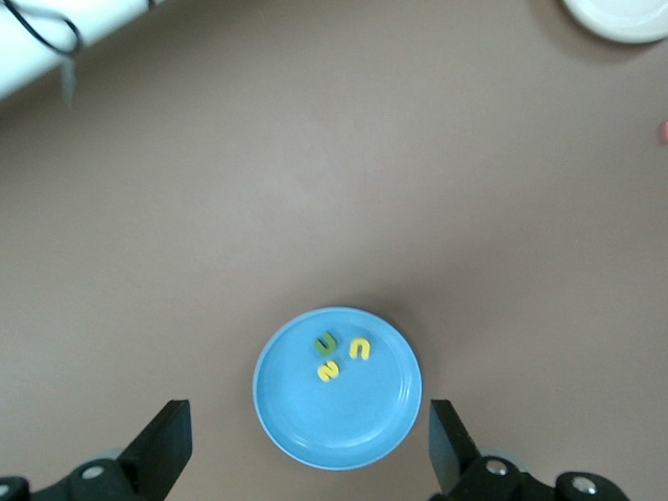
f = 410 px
How far is the blue plate at <344, 422> from my fingertips? Give it in millimeters.
roughly 362 mm
